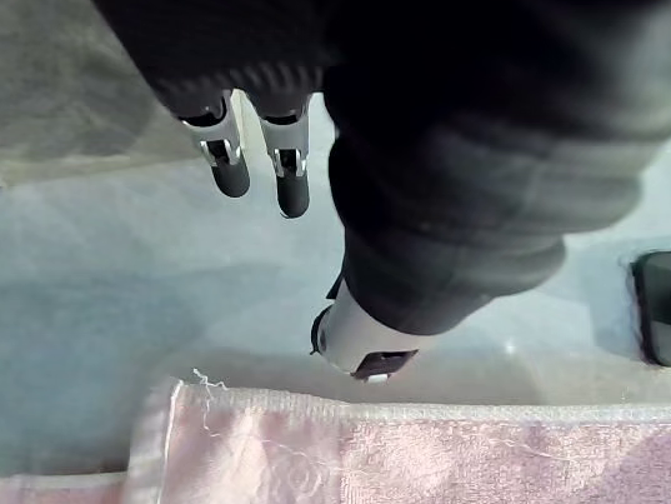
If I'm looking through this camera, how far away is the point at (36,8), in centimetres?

It's roughly 9.8 centimetres from the lens.

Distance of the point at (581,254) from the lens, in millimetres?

192 millimetres or so.

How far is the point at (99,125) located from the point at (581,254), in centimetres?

Estimated: 23.2 centimetres.

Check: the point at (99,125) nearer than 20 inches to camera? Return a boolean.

true

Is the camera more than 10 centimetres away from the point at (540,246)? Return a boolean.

false

